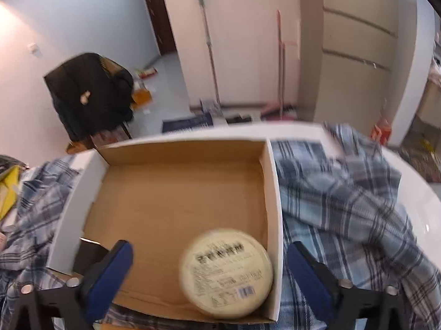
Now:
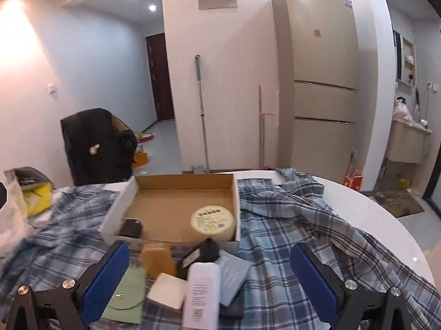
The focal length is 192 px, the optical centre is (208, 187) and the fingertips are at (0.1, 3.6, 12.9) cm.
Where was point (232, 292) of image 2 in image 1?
out of view
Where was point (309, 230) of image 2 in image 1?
[379, 259]
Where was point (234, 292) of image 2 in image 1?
out of view
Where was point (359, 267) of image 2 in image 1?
[417, 328]
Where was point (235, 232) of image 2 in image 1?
[271, 296]
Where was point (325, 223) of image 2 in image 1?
[407, 261]
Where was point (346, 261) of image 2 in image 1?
[407, 316]
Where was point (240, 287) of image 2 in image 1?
out of view
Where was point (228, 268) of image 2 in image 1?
out of view
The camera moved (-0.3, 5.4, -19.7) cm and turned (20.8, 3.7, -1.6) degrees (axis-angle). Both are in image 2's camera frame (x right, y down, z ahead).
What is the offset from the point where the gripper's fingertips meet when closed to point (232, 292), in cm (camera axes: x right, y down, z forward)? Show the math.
Match in image 1: out of view, so can't triangulate
Depth by eye ~ 20.3 cm
Right of the camera ~ 2.9 cm
Down from the camera ~ 12.4 cm
Offset = (right, down, depth) - fingertips = (2.9, 12.4, 20.3) - (0.1, 3.6, 12.9) = (2.8, 8.8, 7.4) cm
Would the fingertips close on that exact spot? no
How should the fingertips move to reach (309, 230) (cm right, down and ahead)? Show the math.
Match in image 1: (379, 259)
Lens distortion: too large to triangulate
Depth by eye ~ 30.8 cm
Right of the camera ~ 18.4 cm
Down from the camera ~ 7.7 cm
Offset = (right, down, depth) - fingertips = (18.4, 7.7, 30.8) - (0.1, 3.6, 12.9) = (18.3, 4.1, 17.9) cm
Would the fingertips close on that exact spot? no
